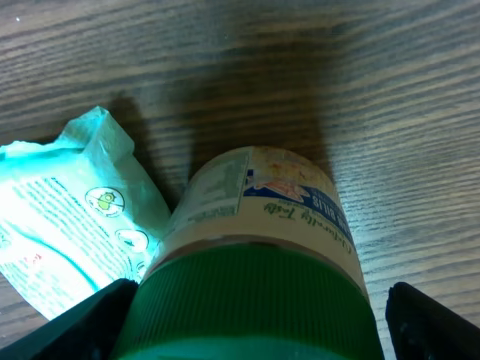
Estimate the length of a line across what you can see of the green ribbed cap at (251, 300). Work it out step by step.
True size ~ 5.6 cm
Endpoints: (133, 300), (366, 301)
Size in the image = sqrt((366 - 133)**2 + (301 - 300)**2) = 233 px
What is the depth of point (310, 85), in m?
0.117
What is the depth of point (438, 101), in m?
0.118
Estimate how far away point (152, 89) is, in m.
0.120
